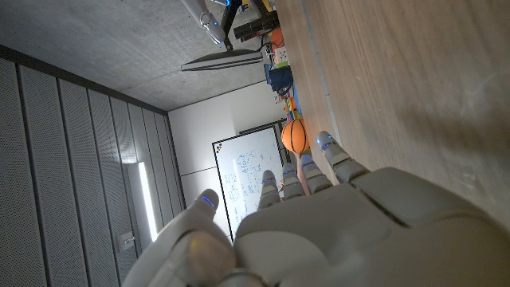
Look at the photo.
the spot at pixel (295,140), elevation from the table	2.7 centimeters
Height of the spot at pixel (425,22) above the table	0.0 centimeters
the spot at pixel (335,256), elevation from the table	8.6 centimeters
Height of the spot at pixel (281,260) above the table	10.3 centimeters
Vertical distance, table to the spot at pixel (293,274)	10.0 centimeters
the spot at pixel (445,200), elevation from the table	4.9 centimeters
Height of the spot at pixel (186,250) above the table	13.2 centimeters
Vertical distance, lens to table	9.7 centimeters
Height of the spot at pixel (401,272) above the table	6.8 centimeters
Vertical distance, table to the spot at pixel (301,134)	0.0 centimeters
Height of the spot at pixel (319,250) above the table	9.1 centimeters
